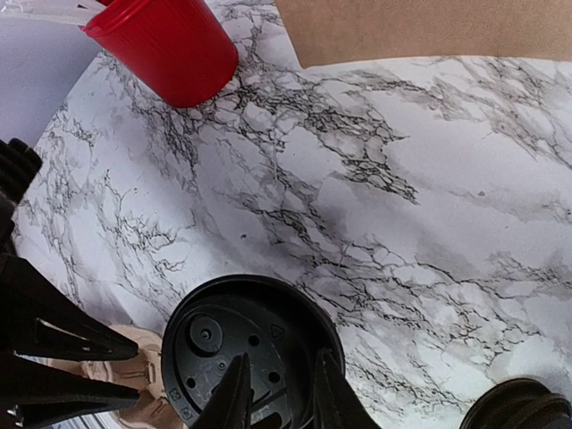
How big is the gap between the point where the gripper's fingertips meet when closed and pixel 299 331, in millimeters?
20

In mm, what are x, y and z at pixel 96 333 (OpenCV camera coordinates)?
(-89, 60, 125)

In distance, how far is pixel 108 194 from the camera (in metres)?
0.328

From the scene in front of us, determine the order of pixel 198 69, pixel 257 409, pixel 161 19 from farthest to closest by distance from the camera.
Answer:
pixel 198 69 > pixel 161 19 > pixel 257 409

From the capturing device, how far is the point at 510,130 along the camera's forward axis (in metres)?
0.210

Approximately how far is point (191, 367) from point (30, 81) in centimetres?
55.9

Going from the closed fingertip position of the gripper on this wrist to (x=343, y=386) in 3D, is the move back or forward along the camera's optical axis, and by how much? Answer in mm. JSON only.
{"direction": "back", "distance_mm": 22}

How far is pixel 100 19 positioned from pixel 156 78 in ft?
0.303

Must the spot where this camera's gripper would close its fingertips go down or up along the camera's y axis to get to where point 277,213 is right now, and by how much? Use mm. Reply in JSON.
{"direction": "up", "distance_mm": 51}

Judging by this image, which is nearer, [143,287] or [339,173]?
[339,173]

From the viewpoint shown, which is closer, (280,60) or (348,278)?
(348,278)

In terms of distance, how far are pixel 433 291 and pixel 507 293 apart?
6.2 centimetres

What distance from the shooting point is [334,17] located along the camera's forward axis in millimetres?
217

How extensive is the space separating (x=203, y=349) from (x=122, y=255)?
221mm

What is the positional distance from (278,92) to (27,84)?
458 mm

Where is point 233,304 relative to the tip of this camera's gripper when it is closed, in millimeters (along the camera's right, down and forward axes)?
(-19, -14, 27)

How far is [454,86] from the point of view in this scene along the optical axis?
23.5 cm

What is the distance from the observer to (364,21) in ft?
0.721

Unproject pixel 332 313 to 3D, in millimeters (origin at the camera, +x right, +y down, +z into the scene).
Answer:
(40, 77, 223)

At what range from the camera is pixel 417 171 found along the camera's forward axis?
22.9cm

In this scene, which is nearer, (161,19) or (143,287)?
(161,19)

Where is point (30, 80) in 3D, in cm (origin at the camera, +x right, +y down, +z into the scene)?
(-43.2, -22.8, 38.2)

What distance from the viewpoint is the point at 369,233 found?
229 mm

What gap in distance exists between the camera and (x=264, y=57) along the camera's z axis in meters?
0.305

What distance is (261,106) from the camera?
0.949 feet

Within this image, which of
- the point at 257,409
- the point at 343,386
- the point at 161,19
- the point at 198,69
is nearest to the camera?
the point at 343,386

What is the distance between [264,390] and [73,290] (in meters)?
0.321
